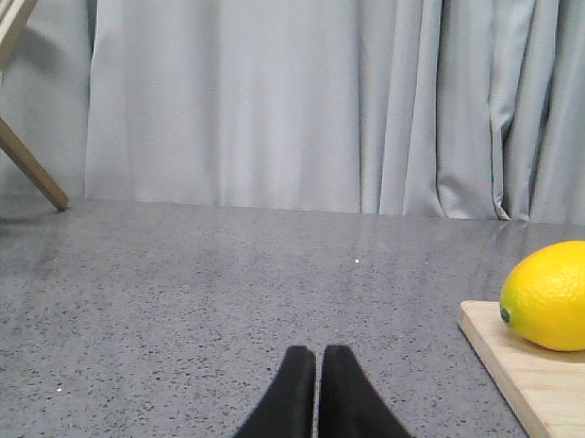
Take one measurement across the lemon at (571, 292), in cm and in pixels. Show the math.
Actual span ≈ 6.8 cm
Edge pixels: (571, 240), (571, 351)
Span in the image = 351 - 240 = 111 px
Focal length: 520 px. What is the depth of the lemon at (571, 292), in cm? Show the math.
Depth = focal length × actual span / span in the image = 520 × 6.8 / 111 = 31.9 cm
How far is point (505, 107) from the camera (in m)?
0.663
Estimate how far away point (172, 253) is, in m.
0.525
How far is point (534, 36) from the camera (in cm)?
64.6
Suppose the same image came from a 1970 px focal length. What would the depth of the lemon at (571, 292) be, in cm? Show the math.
Depth = focal length × actual span / span in the image = 1970 × 6.8 / 111 = 120.7 cm
